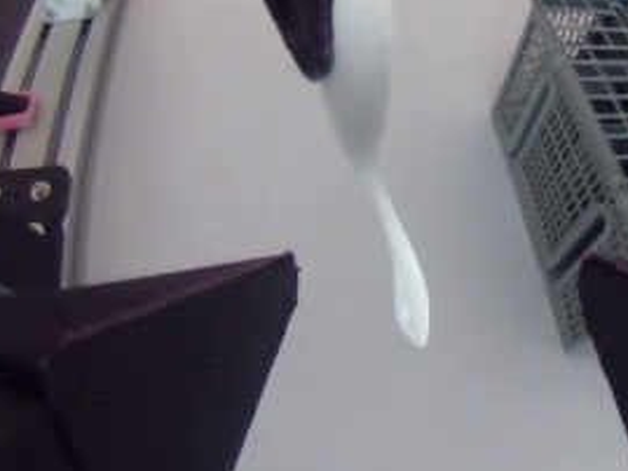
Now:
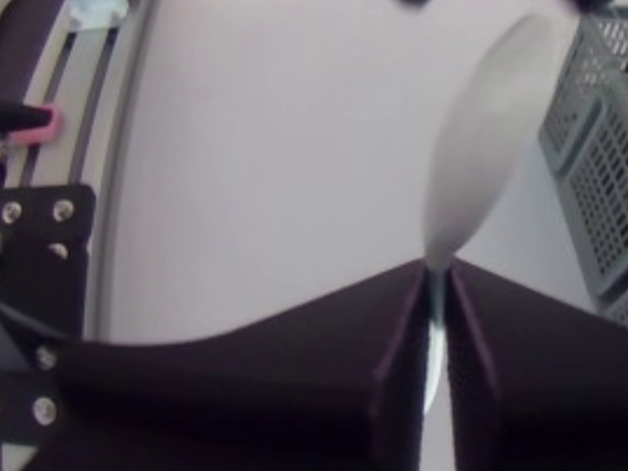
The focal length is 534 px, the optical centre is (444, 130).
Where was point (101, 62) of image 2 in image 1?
[76, 51]
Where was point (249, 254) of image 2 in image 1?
[216, 232]
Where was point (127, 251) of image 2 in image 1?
[101, 232]
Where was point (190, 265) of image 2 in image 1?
[161, 244]
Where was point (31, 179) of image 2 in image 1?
[9, 163]
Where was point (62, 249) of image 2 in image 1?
[39, 227]
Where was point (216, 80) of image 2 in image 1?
[185, 69]
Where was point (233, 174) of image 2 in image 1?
[201, 157]
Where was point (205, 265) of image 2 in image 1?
[174, 244]
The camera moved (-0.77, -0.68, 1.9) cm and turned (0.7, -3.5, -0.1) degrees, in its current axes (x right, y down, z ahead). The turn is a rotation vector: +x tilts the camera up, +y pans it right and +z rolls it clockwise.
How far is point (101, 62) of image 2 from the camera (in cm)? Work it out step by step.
In image 1: (76, 51)
Lens distortion: too large to triangulate
Estimated depth ≈ 34.5 cm
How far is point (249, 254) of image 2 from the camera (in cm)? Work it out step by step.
In image 1: (216, 232)
Lens distortion: too large to triangulate
Estimated depth ≈ 31.3 cm
